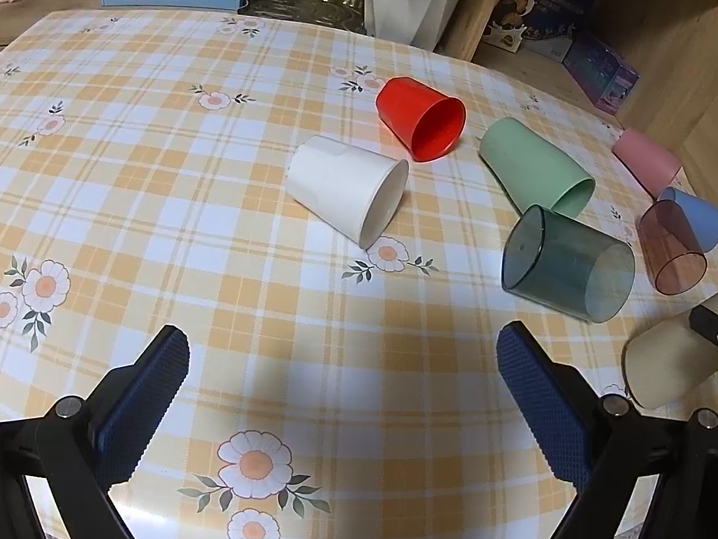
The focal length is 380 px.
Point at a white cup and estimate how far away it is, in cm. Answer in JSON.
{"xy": [355, 188], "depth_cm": 22.9}
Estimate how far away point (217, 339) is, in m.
0.20
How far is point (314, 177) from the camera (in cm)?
24.6
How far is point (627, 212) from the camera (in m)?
0.39
